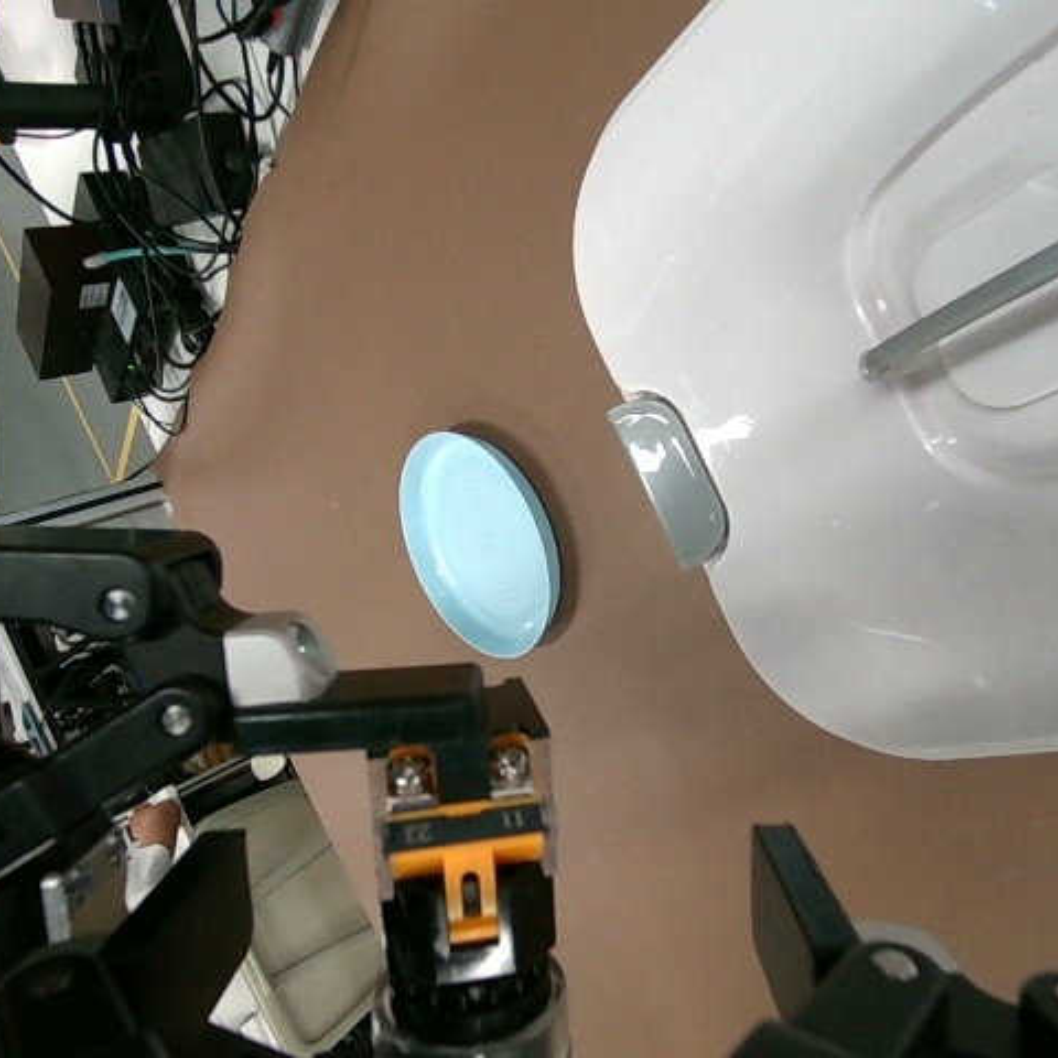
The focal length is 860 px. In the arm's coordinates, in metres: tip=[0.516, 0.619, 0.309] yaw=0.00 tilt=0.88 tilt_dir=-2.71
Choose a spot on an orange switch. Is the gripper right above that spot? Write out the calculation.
Orange switch: at (468, 862)
Where the gripper would land: (892, 578)
Error right in the image ≈ -0.030 m
Error up in the image ≈ -0.038 m
Image right, in the arm's axes = (cos(yaw), sin(yaw)) = (cos(0.00), sin(0.00)) = (1.000, 0.000)
Image up, in the arm's axes = (-sin(yaw), cos(yaw)) = (0.000, 1.000)
Move = error right × image right + error up × image up = -0.030 × (1.000, 0.000) + (-0.038) × (0.000, 1.000) = (-0.030, -0.038) m
Goal = tip + move = (0.516, 0.619) + (-0.030, -0.038) = (0.486, 0.581) m
Length of the move = √((-0.030)² + (-0.038)²) = 0.048 m
Lined up (within 0.02 m)? 0.048 ≥ 0.02, so no
